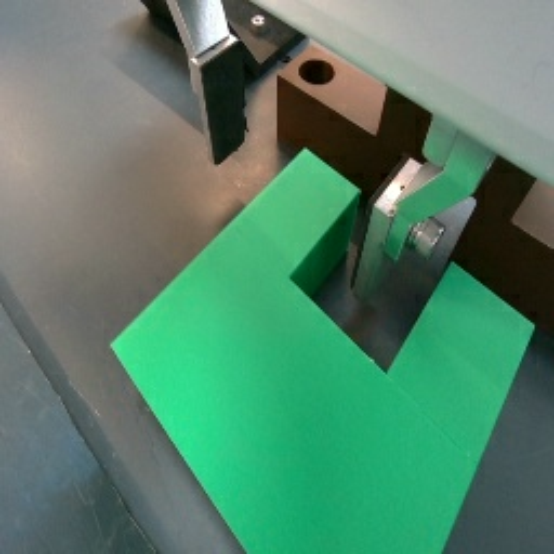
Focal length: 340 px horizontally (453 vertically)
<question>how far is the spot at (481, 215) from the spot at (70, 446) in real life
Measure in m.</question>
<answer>0.167 meters.</answer>
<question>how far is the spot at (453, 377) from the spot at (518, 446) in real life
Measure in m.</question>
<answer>0.046 meters.</answer>
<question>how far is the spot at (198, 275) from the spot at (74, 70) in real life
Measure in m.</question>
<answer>0.194 meters.</answer>
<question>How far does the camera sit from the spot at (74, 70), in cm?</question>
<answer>23.6 centimeters.</answer>
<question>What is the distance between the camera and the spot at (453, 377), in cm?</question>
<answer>10.3 centimeters.</answer>
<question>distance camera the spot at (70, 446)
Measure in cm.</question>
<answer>11.2 centimeters.</answer>
